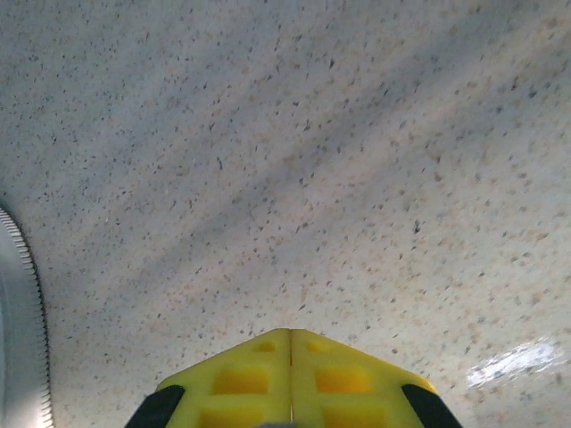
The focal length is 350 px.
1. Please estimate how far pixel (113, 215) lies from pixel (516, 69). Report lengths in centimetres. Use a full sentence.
Going straight from pixel (113, 215) to pixel (516, 69) covers 25.4cm.
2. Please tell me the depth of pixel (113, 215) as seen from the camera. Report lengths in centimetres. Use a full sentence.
Pixel (113, 215) sits 24.8cm from the camera.
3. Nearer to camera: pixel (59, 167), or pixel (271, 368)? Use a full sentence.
Of pixel (59, 167) and pixel (271, 368), the one in front from the camera's view is pixel (271, 368).
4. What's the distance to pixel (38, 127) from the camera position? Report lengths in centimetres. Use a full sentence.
In this image, the depth of pixel (38, 127) is roughly 27.6cm.
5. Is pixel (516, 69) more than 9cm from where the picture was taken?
Yes
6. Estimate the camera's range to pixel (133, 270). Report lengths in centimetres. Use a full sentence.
As far as I can tell, pixel (133, 270) is 24.2cm from the camera.
